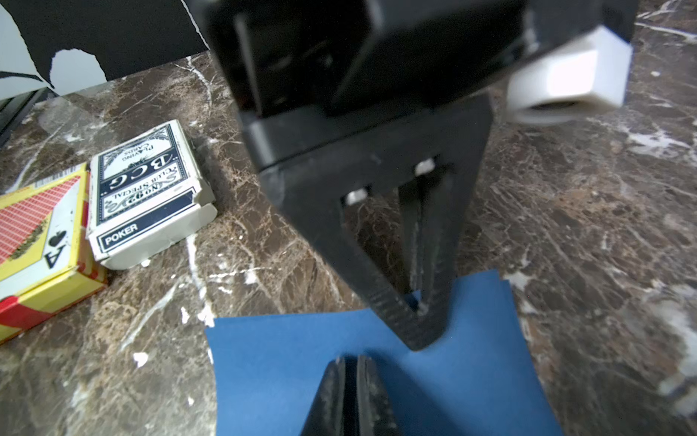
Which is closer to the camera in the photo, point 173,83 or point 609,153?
point 609,153

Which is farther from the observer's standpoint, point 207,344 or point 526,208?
point 526,208

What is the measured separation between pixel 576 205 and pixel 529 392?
9.6 cm

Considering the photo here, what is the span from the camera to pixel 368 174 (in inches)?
2.61

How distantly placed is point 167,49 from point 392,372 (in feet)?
1.634

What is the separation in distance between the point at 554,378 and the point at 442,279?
0.180 ft

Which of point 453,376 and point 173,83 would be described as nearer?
point 453,376

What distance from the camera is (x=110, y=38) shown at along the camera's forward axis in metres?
0.351

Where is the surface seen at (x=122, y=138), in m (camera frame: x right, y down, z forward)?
(-0.214, -0.070, 0.238)

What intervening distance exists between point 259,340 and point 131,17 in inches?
18.27

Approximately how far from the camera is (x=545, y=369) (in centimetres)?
9.3

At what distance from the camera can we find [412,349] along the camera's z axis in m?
0.093

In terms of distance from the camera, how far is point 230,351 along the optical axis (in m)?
0.107

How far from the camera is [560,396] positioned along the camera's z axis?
0.287 feet

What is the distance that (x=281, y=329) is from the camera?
0.364ft

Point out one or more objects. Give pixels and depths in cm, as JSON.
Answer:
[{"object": "small blue paper", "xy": [302, 365], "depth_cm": 10.1}]

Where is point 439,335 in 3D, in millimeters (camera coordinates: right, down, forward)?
(35, 43, 97)

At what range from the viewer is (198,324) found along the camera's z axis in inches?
4.71
